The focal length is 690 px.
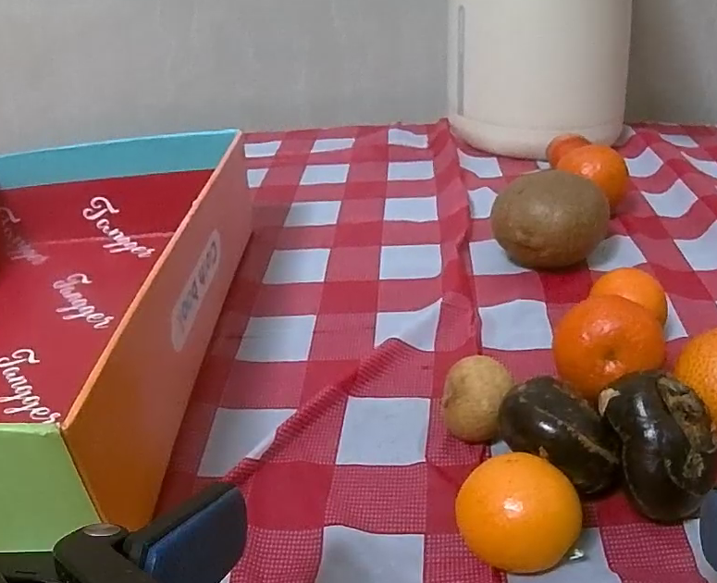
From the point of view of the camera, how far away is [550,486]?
0.168 m

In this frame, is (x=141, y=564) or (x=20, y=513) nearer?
(x=141, y=564)

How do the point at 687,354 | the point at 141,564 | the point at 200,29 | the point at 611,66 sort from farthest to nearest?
the point at 200,29 > the point at 611,66 > the point at 687,354 > the point at 141,564

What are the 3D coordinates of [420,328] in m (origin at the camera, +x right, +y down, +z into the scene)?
(0.025, 0.015, 0.282)

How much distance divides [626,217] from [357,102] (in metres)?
0.293

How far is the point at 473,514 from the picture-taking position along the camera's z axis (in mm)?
172

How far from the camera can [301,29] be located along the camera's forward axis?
55.9cm

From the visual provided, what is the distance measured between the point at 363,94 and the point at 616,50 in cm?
22.9

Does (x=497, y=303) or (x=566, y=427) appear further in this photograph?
(x=497, y=303)

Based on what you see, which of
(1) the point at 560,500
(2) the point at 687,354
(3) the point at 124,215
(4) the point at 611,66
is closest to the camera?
(1) the point at 560,500

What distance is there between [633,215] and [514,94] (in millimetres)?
120

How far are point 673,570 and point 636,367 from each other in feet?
0.241

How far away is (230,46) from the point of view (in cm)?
57.0

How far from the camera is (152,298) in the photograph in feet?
0.717

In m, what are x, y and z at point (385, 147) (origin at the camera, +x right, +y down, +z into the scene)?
(0.018, -0.103, 0.491)

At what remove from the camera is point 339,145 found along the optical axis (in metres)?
0.504

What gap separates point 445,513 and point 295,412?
0.219 feet

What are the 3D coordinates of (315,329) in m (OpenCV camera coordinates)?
(-0.018, 0.016, 0.296)

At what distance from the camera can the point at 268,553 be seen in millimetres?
191

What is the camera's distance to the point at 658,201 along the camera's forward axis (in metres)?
0.388

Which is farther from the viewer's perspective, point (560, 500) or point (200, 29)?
point (200, 29)

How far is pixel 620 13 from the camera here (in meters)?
0.417

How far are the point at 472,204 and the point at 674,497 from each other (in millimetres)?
248
